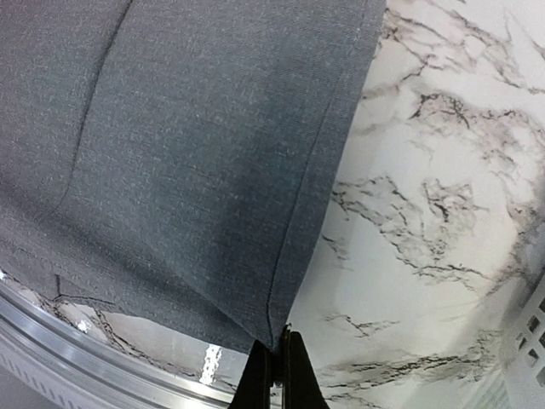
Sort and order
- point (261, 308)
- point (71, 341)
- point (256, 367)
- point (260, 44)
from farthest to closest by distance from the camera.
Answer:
point (71, 341) → point (261, 308) → point (260, 44) → point (256, 367)

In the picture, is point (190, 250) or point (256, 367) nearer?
point (256, 367)

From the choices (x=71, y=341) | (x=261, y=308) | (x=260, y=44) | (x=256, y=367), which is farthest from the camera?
(x=71, y=341)

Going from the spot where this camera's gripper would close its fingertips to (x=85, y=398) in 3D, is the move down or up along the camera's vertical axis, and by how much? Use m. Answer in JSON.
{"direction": "down", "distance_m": 0.098}

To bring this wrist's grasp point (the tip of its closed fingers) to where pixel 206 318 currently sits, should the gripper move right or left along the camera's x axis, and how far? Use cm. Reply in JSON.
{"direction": "left", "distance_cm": 2.7}

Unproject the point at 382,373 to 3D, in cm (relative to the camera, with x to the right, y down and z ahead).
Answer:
(5.9, 8.6, 12.2)

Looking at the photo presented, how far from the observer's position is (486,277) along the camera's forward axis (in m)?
0.106

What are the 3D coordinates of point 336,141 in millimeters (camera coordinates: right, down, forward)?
(25, -22, 101)

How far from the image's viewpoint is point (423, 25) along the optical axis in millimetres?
86

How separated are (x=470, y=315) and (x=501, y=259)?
0.031 m

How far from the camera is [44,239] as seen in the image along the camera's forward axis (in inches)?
4.80

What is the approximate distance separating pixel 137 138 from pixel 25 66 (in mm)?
83

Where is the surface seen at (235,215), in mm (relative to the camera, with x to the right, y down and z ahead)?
(-11, 5, 110)

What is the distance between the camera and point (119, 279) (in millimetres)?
122

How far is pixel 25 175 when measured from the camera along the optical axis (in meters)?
0.117

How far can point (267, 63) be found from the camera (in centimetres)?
9.8

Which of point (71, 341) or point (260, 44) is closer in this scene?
point (260, 44)

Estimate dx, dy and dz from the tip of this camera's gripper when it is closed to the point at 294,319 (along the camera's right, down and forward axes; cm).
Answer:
(1.1, -0.1, 2.5)

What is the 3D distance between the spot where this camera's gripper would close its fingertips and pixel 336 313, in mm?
37

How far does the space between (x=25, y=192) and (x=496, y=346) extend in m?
0.270

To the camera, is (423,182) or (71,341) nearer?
(423,182)

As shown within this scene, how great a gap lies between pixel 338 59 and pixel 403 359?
0.138 m

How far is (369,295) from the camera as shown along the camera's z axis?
0.113m

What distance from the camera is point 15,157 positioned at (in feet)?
0.377

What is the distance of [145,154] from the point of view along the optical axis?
0.109m

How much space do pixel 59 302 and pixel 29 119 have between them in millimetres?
102
